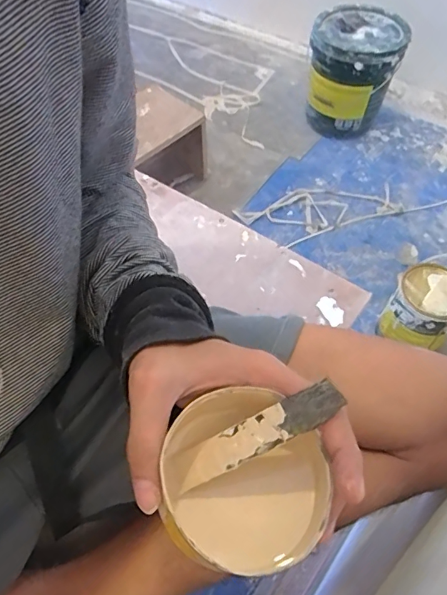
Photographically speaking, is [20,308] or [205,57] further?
[205,57]

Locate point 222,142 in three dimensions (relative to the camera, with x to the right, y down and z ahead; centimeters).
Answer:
(-0.6, -53.9, 165.9)

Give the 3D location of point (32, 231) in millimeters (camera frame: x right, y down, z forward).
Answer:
(-113, -39, 275)

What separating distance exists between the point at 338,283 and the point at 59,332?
0.398 m

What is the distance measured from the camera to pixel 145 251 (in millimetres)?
328

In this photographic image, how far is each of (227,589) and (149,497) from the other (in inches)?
34.61

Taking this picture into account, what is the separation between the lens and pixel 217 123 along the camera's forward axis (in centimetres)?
169.7

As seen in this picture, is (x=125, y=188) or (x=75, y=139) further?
(x=125, y=188)

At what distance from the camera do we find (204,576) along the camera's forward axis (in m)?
0.387

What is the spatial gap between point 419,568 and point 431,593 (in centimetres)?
6.3

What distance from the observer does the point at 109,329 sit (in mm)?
310

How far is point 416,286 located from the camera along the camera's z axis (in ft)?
3.603

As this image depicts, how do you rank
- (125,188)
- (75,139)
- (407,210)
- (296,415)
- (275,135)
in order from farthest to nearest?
(275,135) > (407,210) > (125,188) > (75,139) > (296,415)

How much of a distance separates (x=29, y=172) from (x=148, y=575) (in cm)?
32.9

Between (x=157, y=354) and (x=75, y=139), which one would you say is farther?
(x=75, y=139)

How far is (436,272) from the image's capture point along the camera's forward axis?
111.6 centimetres

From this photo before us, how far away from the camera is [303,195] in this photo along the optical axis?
1.512m

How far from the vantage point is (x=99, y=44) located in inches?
10.82

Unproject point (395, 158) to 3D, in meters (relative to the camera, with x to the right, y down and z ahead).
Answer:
(0.565, -0.457, 1.592)

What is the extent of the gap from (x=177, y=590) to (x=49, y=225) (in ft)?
1.027

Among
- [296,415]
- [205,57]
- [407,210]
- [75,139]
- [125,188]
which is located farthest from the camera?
[205,57]

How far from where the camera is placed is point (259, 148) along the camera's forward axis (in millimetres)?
1620

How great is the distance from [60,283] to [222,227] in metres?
0.393
